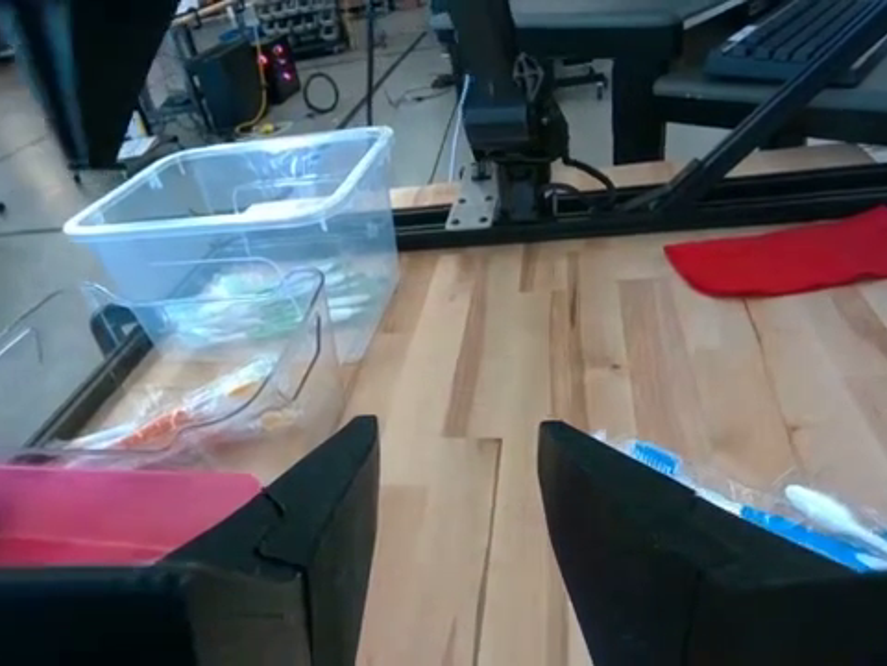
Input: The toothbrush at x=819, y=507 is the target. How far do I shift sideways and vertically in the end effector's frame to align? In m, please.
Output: 0.197 m to the right, 0.125 m down.
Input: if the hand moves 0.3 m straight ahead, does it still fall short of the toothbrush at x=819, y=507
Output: Nope.
